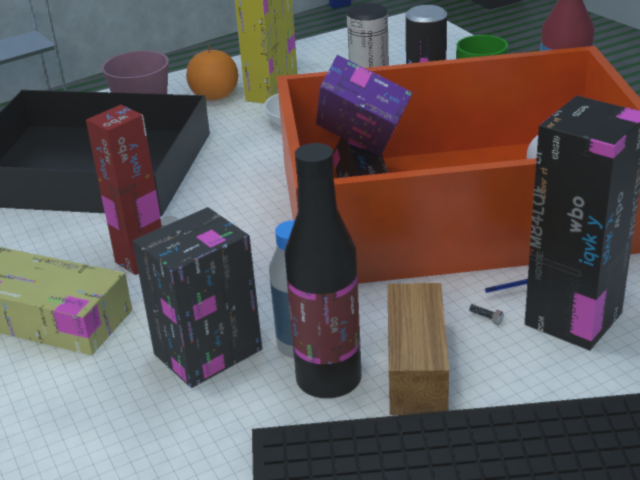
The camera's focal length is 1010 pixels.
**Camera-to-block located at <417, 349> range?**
About 86 centimeters

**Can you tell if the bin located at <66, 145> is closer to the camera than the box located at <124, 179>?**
No

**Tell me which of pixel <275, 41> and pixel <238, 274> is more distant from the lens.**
Pixel <275, 41>

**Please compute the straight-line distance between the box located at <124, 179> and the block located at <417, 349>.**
About 35 centimeters

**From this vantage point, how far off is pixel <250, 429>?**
About 86 centimeters

